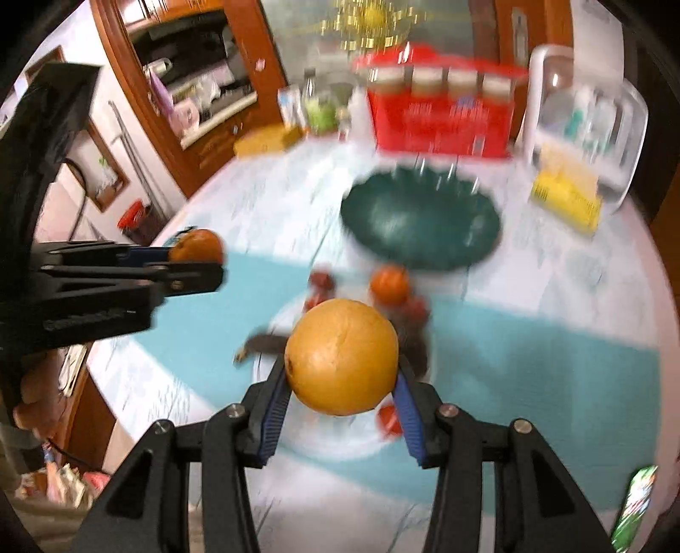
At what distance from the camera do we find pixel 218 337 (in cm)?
31.8

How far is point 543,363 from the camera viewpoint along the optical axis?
0.214 metres

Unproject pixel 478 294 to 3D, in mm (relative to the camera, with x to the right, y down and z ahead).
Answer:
(164, 2, 279)

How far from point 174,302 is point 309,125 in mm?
558

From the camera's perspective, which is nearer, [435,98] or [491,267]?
[491,267]

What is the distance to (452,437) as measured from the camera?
62 millimetres

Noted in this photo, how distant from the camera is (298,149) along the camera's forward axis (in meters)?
0.595

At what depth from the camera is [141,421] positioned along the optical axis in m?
0.261

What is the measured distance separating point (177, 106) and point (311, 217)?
53.83 inches

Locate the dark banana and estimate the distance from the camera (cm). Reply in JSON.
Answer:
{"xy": [266, 342], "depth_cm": 27.2}

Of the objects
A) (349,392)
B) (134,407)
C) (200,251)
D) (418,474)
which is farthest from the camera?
(134,407)

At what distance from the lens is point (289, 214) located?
0.433m

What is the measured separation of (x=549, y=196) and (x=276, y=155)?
62.6 cm

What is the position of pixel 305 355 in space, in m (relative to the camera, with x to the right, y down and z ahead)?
(-0.013, 0.024, 0.095)

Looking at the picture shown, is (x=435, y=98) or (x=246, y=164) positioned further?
(x=246, y=164)

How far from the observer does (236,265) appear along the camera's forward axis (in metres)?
0.388

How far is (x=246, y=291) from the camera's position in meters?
0.353

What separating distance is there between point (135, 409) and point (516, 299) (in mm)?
553
